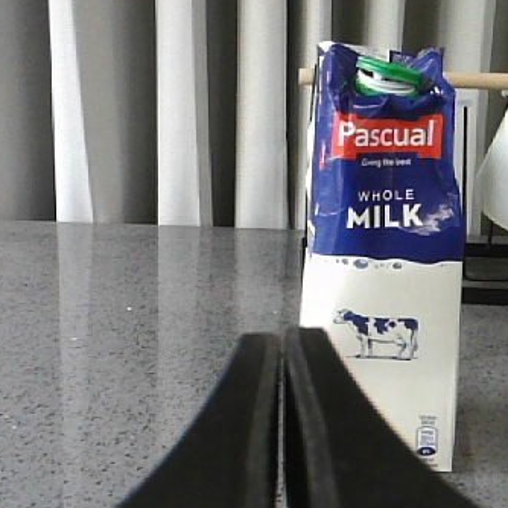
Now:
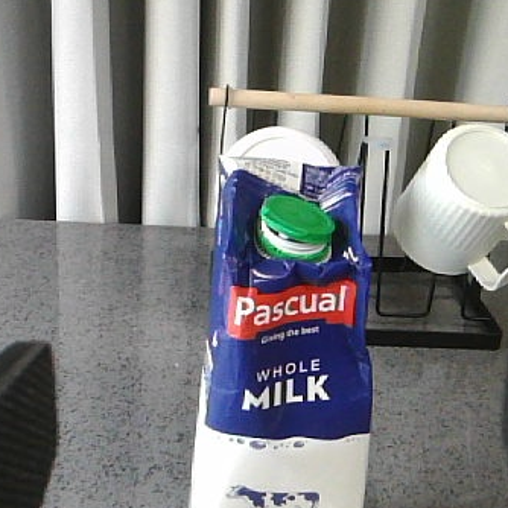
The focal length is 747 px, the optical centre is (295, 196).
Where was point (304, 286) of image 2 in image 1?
[397, 120]
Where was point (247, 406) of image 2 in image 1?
[350, 224]
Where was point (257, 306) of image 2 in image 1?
[357, 129]
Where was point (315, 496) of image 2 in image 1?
[414, 323]
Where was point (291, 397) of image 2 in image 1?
[388, 222]
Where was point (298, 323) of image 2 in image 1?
[393, 154]
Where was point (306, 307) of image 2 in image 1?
[399, 140]
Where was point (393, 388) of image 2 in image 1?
[483, 330]
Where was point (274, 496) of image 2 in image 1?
[376, 322]
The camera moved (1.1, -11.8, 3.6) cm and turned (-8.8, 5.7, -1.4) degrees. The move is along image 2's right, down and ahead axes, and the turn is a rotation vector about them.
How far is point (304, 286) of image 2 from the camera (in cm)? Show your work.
In image 1: (397, 120)
Lens distortion: small
Without the rotation = (397, 120) rotated by (8.8, -5.7, 1.4) degrees = (327, 4)
Parallax in y = 4 - 286 = -282 px
Pixels from centre = 4 - 196 = -192 px
Depth = (focal length * move down - pixels from centre * move ahead) / parallax = (747 * (-11.8) - (-192) * 3.6) / (-282) = (-8814.6 - (-691.2)) / (-282) = -8123.4 / (-282) = 28.8 cm
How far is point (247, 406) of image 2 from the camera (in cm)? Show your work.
In image 1: (350, 224)
Lens distortion: small
Without the rotation = (350, 224) rotated by (8.8, -5.7, 1.4) degrees = (276, 109)
Parallax in y = 109 - 406 = -297 px
Pixels from centre = 109 - 196 = -87 px
Depth = (focal length * move down - pixels from centre * move ahead) / parallax = (747 * (-11.8) - (-87) * 3.6) / (-297) = (-8814.6 - (-313.2)) / (-297) = -8501.4 / (-297) = 28.6 cm
